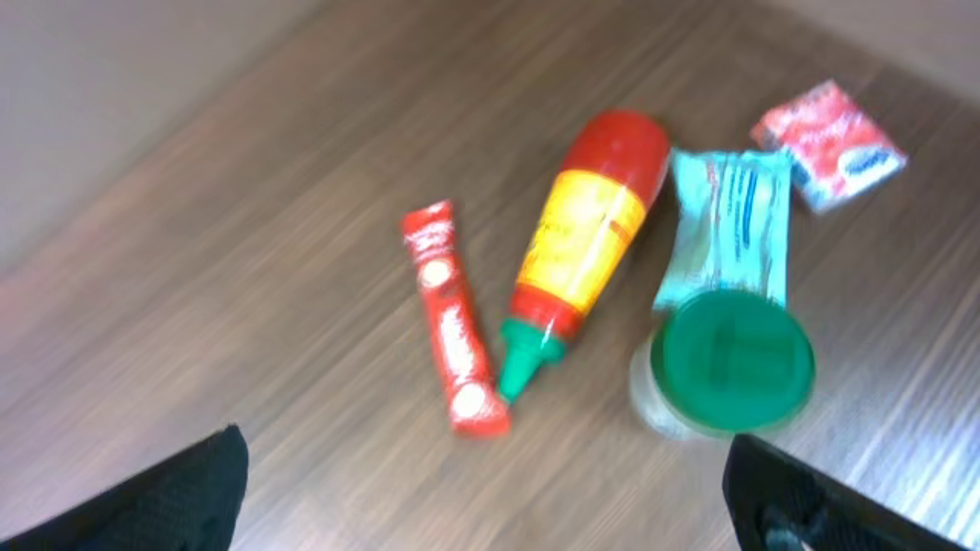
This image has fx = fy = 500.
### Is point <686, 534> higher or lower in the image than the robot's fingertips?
lower

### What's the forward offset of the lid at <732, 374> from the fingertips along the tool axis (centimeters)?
about 9.4 centimeters

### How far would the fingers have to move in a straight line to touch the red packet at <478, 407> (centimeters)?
about 20.4 centimeters

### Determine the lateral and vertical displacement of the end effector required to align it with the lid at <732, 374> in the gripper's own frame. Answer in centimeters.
right: 9.9 centimeters / down: 4.8 centimeters

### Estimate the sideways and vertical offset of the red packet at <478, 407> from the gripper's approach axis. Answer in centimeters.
left: 0.5 centimeters / down: 12.2 centimeters

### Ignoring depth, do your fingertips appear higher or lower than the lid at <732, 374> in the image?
lower

